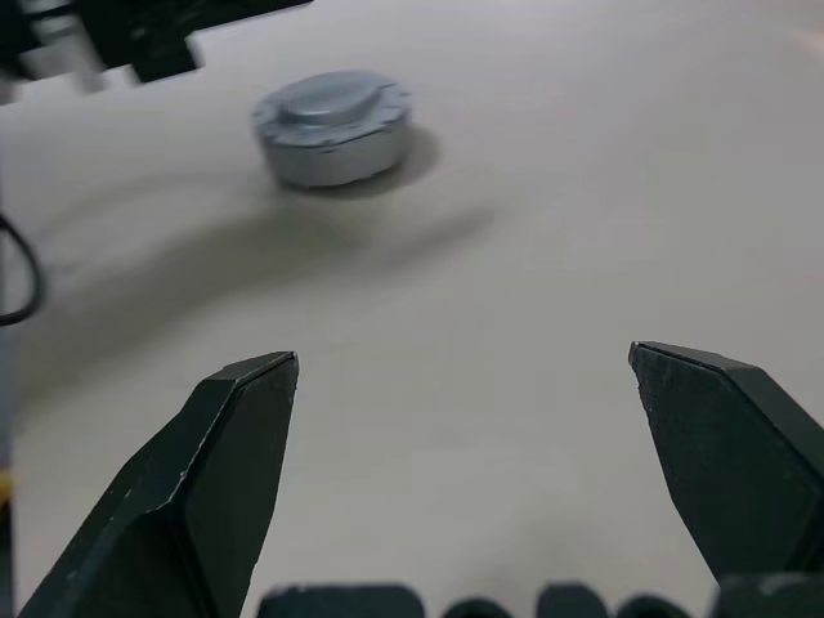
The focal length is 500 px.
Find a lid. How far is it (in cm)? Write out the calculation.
Location: (332, 128)
Edges: (260, 144), (408, 114)
Size in the image = sqrt((408 - 260)**2 + (144 - 114)**2) = 151 px
Real size ~ 8.6 cm
Depth = focal length * real size / size in the image = 500 * 8.6 / 151 = 28.5 cm
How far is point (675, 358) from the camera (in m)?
0.089
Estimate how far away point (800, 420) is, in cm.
6.7
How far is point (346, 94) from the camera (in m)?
0.286
